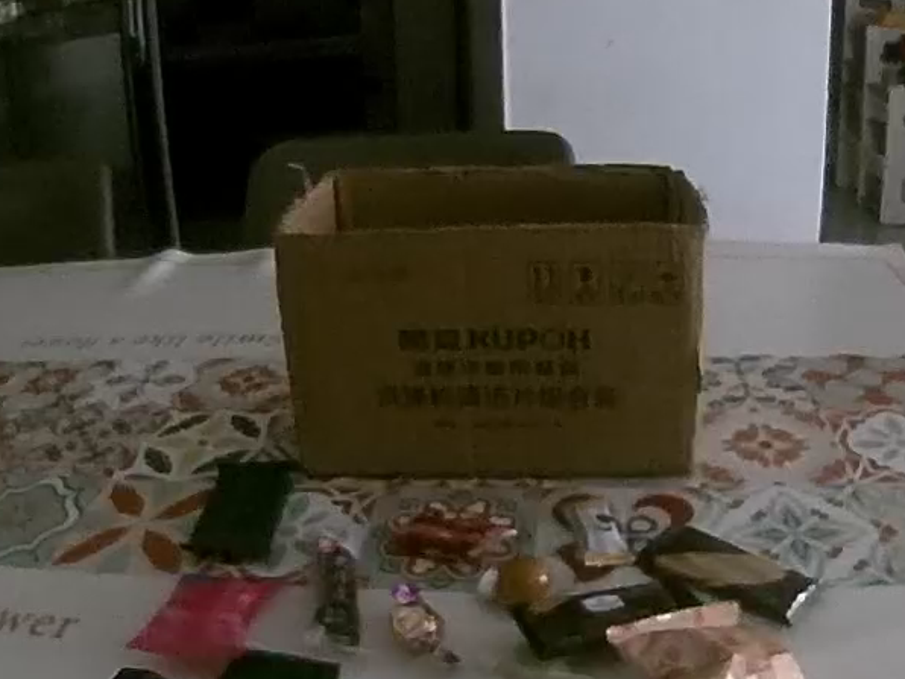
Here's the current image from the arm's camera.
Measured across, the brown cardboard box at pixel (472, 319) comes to twenty-two centimetres.
